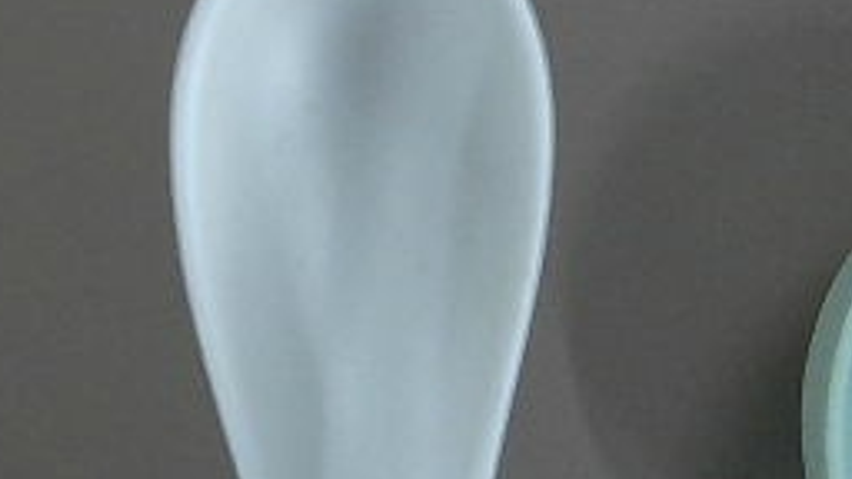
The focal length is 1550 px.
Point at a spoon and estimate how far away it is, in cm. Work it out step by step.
Location: (361, 78)
Opposite edges: (201, 344), (524, 344)
Size in the image = 524 - 201 = 323 px
Physical size ≈ 4.1 cm
Distance = focal length · physical size / size in the image = 1550 · 4.1 / 323 = 19.7 cm
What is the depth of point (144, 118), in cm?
33.9
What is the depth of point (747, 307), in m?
0.341
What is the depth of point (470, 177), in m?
0.210
